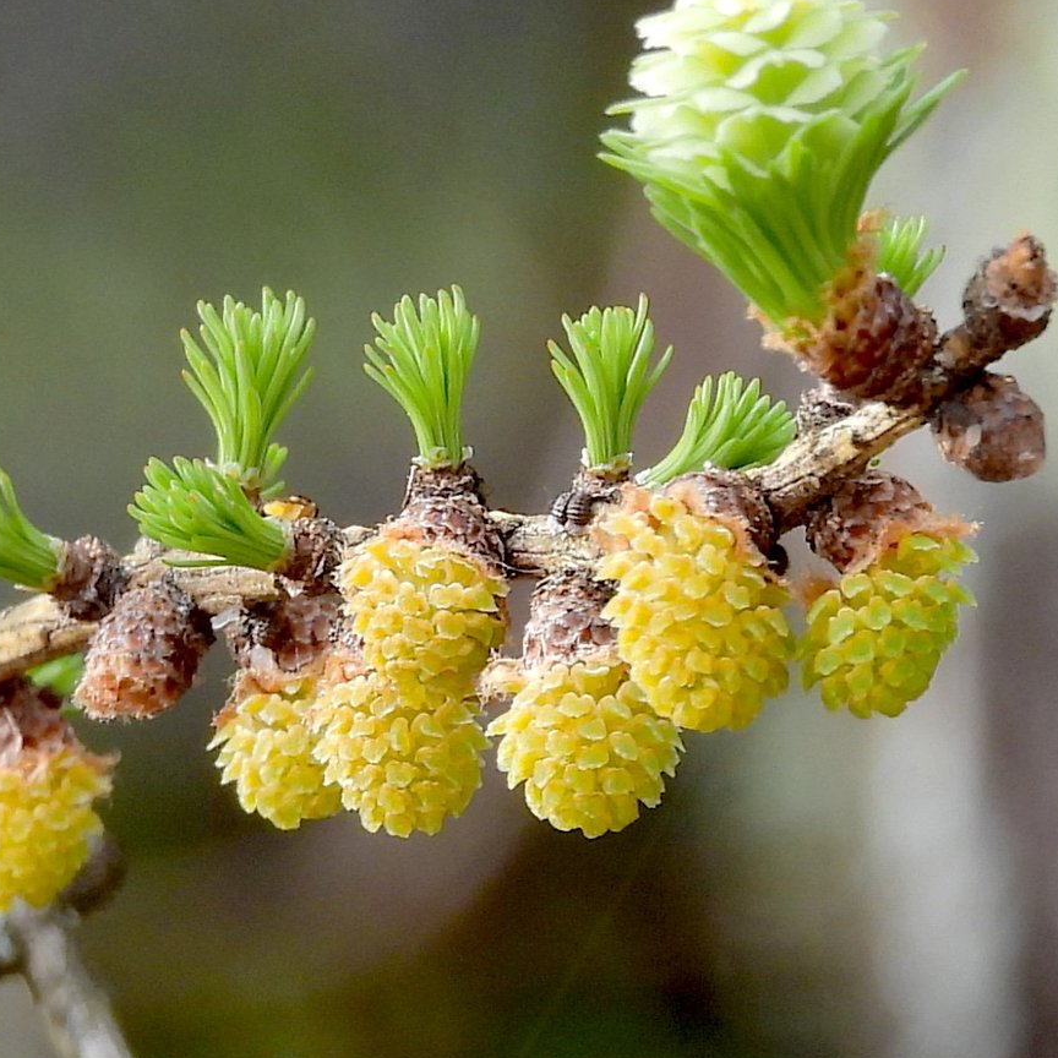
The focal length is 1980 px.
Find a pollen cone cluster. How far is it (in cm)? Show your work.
Location: (413, 675)
Edges: (388, 830), (445, 511)
Size in pixels = √((445 − 388)² + (830 − 511)²) = 324 px
Actual size ≈ 1.0 cm
Depth = focal length × actual size / size in pixels = 1980 × 1.0 / 324 = 6.1 cm
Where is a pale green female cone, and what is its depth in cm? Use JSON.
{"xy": [767, 126], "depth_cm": 5.7}
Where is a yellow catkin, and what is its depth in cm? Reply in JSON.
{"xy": [693, 614], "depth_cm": 6.0}
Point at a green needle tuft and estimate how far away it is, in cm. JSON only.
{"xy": [249, 378], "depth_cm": 7.1}
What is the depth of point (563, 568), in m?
0.066
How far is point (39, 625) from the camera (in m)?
0.075
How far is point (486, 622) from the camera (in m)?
0.064
